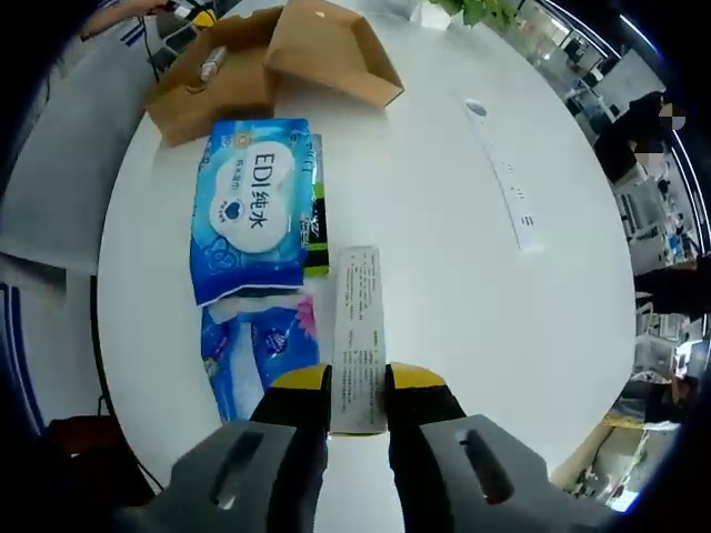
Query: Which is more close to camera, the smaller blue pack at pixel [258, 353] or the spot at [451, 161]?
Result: the smaller blue pack at pixel [258, 353]
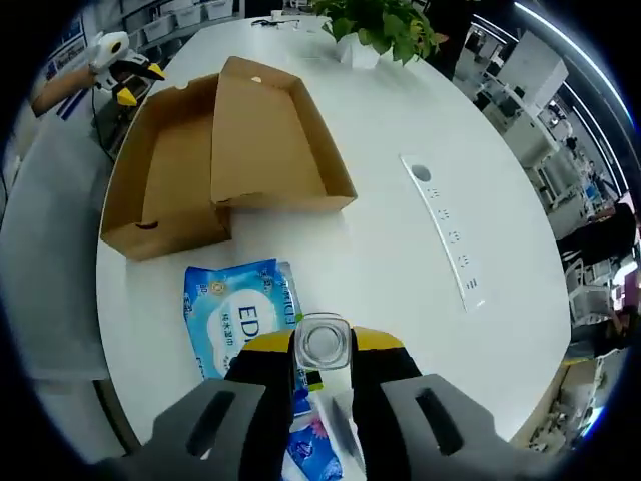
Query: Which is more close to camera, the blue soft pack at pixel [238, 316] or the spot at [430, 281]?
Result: the blue soft pack at pixel [238, 316]
